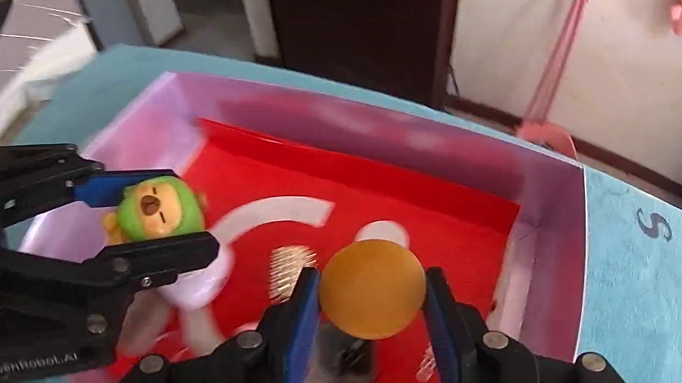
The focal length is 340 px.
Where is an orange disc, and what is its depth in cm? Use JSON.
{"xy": [370, 282], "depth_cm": 10.4}
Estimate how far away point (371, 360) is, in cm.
14.8
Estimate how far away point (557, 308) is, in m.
0.134
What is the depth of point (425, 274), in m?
0.109
